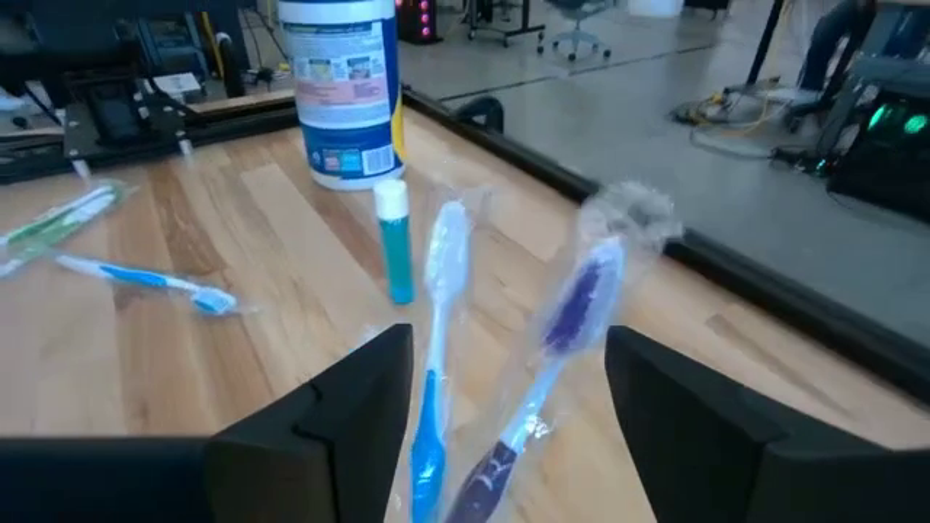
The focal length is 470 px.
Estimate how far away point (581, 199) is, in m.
0.480
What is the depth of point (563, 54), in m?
4.578
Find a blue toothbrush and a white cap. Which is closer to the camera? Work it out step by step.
Blue toothbrush: pixel (214, 302), depth ≈ 35.3 cm
White cap: pixel (393, 205), depth ≈ 31.6 cm
Depths: 31.6 < 35.3
Answer: white cap
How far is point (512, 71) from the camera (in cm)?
406.8
